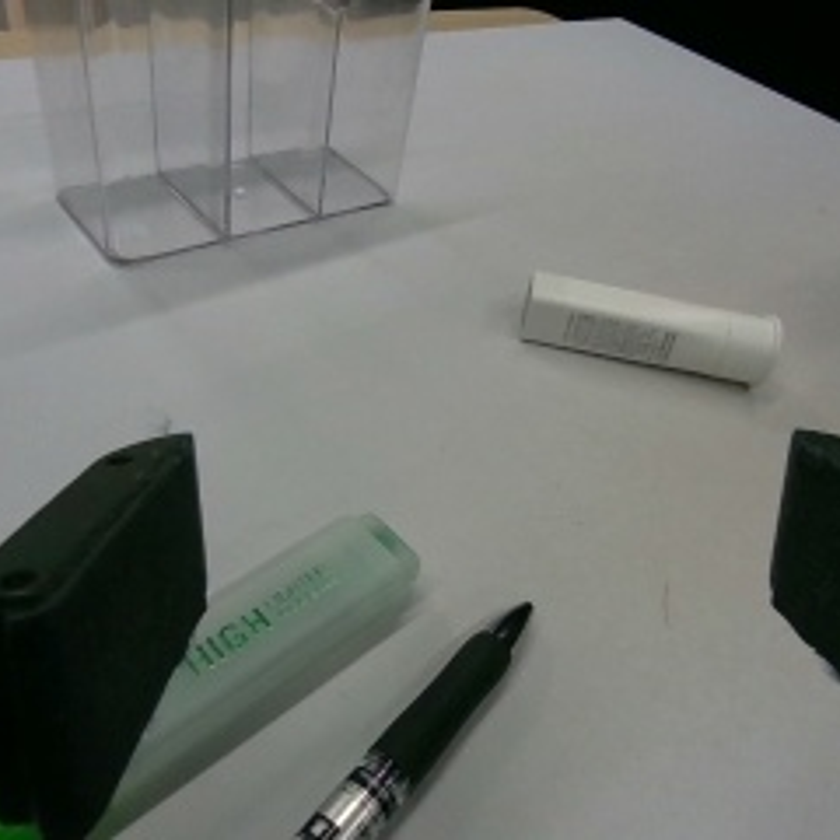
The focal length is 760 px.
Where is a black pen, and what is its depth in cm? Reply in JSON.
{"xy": [344, 810], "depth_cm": 14.1}
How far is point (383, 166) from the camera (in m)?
0.314
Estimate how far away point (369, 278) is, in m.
0.288
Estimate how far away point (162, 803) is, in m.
0.144
